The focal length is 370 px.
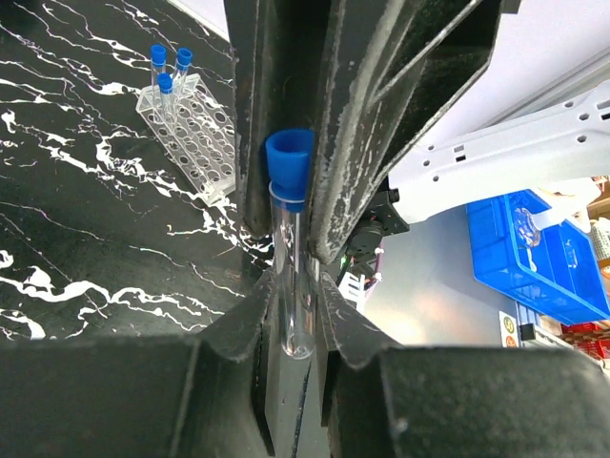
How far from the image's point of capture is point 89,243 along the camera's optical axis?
1.087 feet

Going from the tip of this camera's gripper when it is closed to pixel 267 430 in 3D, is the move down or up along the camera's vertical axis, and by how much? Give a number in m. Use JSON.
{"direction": "down", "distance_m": 0.030}

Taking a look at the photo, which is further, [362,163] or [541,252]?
[541,252]

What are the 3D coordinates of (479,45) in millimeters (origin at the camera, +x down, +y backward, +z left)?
(-52, -103, -49)

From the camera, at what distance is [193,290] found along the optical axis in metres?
0.371

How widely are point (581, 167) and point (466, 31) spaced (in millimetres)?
251

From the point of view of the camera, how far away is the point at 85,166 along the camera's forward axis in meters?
0.354

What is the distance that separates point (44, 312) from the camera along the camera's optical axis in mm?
295

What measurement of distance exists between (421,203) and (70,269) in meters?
0.315

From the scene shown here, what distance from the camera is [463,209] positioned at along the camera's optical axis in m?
0.726

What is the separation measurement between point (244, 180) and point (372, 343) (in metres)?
0.047

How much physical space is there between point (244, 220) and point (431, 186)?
0.274 meters

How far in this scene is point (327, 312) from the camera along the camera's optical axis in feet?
0.331

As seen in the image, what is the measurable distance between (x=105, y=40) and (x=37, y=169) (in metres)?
0.182

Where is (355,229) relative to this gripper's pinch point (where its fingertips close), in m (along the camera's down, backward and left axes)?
(-0.022, -0.222, -0.051)

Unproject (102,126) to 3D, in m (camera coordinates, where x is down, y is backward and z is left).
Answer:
(-0.109, -0.377, 0.209)

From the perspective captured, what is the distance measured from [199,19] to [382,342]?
55.9cm

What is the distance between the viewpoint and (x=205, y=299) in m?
0.374

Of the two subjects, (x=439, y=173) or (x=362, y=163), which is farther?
(x=439, y=173)

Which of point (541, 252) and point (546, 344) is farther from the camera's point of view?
point (541, 252)

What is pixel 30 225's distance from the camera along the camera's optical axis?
0.312 m

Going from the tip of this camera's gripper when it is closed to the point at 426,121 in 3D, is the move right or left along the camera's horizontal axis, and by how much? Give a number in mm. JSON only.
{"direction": "right", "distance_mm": 35}

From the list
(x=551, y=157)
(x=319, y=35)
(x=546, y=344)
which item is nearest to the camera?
(x=319, y=35)

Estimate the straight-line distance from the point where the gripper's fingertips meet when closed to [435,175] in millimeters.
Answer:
227

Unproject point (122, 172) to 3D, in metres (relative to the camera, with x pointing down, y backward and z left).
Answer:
(-0.061, -0.372, 0.185)

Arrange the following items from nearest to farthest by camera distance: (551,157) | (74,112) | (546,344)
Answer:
(551,157), (74,112), (546,344)

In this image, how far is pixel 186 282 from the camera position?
369mm
